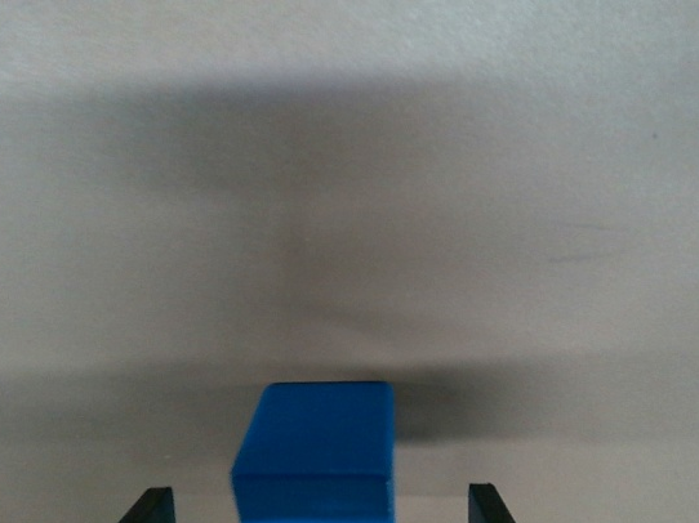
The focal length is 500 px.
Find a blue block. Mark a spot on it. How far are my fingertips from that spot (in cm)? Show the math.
Where the fingertips would meet: at (322, 492), depth ≈ 16.4 cm
Blue block: at (314, 464), depth ≈ 15.1 cm
Forward = object depth - fingertip depth = 15.1 - 16.4 = -1.3 cm
Right of the fingertips ≈ -0.2 cm
Down from the fingertips ≈ -1.3 cm
Total distance = √(forward² + right² + down²) = √((-1.3)² + (-0.2)² + (-1.3)²) = 1.8 cm
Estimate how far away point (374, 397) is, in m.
0.180
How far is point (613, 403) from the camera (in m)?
0.184
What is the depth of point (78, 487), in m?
0.221
